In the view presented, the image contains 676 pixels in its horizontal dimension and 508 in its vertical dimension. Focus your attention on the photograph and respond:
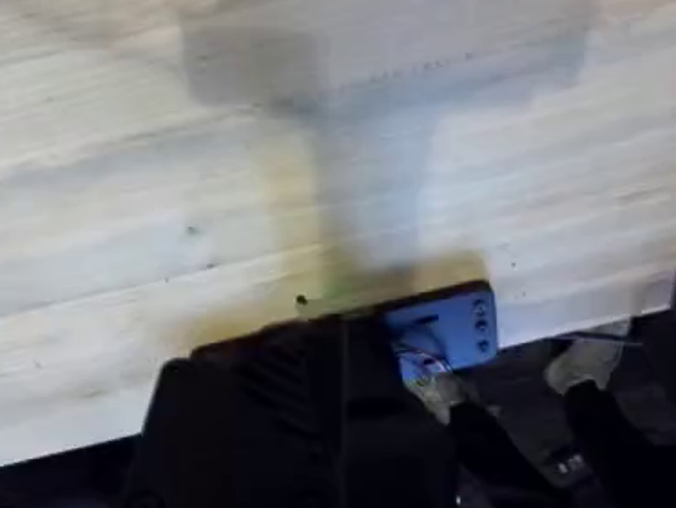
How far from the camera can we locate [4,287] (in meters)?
0.378

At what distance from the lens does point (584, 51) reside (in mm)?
332

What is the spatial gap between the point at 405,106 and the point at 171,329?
7.87 inches

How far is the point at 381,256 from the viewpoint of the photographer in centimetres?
39.8

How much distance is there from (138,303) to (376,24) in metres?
0.212

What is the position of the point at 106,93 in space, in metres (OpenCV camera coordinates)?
(-0.109, -0.075, 0.315)

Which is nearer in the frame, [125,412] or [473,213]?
[473,213]

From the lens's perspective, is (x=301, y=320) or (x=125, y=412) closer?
(x=301, y=320)

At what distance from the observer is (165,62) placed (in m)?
0.310

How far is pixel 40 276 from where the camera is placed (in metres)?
0.376

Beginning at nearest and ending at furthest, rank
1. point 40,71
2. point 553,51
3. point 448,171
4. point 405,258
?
point 40,71 < point 553,51 < point 448,171 < point 405,258

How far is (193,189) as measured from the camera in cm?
35.3

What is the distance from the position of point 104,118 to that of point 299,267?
0.137 m

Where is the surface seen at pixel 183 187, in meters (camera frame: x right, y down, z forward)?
(-0.081, -0.035, 0.352)

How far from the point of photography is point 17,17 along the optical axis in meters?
0.290

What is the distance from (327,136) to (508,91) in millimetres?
95

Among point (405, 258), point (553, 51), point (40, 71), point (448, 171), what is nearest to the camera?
point (40, 71)

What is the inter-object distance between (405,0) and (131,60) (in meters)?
0.128

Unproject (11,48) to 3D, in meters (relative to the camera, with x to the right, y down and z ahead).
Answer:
(-0.144, -0.090, 0.297)

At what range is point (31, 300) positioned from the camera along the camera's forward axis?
0.386 metres

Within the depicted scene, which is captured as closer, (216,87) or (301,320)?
(216,87)

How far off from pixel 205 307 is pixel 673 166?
0.290 meters

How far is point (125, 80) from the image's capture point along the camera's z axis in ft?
1.026
